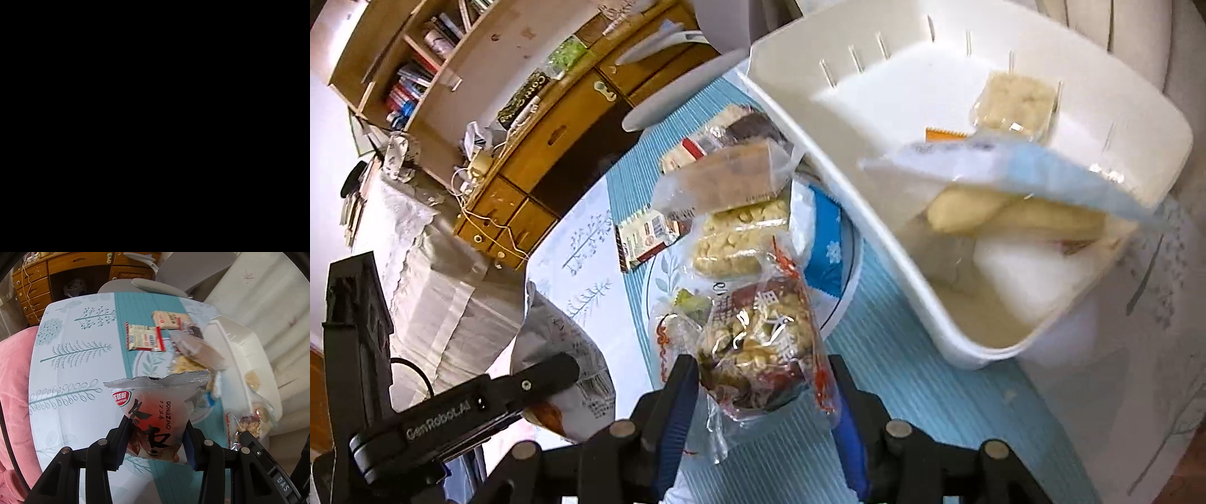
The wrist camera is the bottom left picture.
Which is closest to the camera between the tree-print counter seen at [71, 373] and the white-and-red DONGZAO pouch seen at [154, 411]? -> The white-and-red DONGZAO pouch.
Compare the spot at pixel [179, 478] with the spot at pixel [157, 299]: which one is closer to the camera? -> The spot at pixel [179, 478].
Note to self: check how much farther the spot at pixel [158, 433] is from the camera than the spot at pixel [225, 461]. In cm, please. -> 3.2 centimeters.
Quick one: depth of the spot at pixel [206, 401] in cm? -> 26.9 centimeters.
Is the spot at pixel [175, 386] in excess of 10 centimeters from the lens? Return a boolean. -> False
How far into the scene is the spot at pixel [248, 412], counting from the camera in cm? -> 19.6 centimeters.
